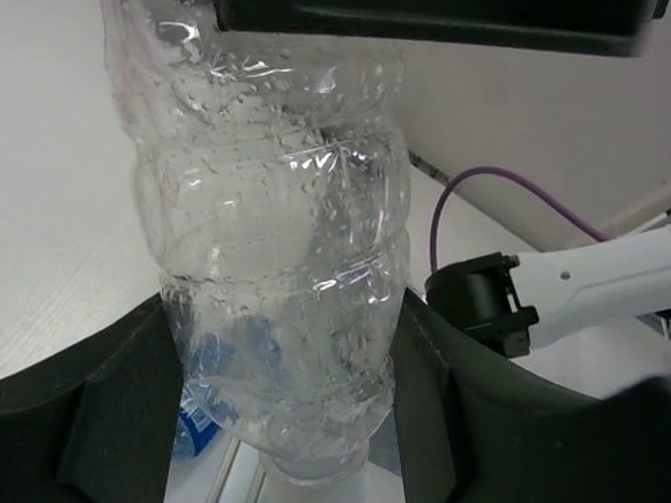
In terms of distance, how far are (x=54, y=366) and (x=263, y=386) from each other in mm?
50

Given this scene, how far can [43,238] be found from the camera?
0.403 meters

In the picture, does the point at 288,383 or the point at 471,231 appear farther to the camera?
the point at 471,231

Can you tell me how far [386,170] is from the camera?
0.116 metres

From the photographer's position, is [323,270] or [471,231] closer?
[323,270]

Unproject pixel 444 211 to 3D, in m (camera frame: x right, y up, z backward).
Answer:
(0.146, 0.055, -0.719)

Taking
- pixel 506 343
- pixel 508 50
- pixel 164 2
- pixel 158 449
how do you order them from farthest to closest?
pixel 508 50, pixel 506 343, pixel 158 449, pixel 164 2

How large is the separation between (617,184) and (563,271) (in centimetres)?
38.8

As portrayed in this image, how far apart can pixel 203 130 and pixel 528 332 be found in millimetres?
341

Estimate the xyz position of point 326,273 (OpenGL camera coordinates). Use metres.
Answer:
(-0.002, -0.005, -0.116)

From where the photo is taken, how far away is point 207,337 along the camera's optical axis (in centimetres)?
12.0

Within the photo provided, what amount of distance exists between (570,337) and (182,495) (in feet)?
1.798

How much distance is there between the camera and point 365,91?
109 millimetres

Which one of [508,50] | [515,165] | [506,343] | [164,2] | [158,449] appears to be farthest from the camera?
[515,165]

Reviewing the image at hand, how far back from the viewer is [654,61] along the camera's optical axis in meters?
0.589

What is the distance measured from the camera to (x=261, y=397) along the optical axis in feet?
0.416

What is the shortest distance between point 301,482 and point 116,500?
79mm

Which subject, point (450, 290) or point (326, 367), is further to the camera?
point (450, 290)

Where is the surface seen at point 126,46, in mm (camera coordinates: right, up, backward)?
(-40, 39, -98)

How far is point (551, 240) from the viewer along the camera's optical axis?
797 millimetres

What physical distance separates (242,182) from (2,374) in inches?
12.86

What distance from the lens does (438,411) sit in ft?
0.288

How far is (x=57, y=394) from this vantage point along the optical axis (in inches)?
2.90
